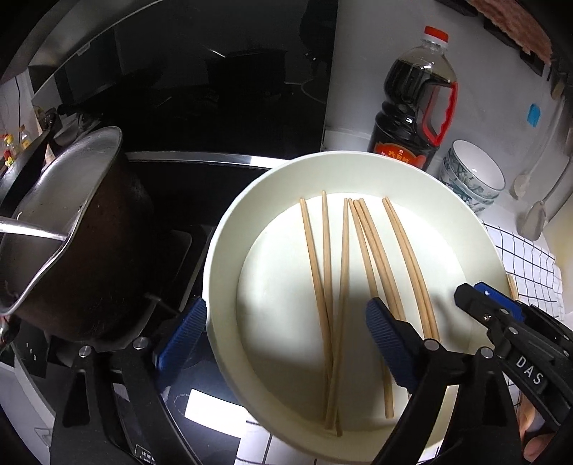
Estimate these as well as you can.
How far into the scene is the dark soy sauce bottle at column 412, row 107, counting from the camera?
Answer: Estimated at 19.4 centimetres.
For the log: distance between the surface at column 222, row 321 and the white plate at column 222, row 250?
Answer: Straight line: 5.3 centimetres.
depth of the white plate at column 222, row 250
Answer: The depth is 16.2 centimetres.
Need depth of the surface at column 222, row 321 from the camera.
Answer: Roughly 14.1 centimetres.
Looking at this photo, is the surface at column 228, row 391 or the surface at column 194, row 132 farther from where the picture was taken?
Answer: The surface at column 194, row 132, by depth.
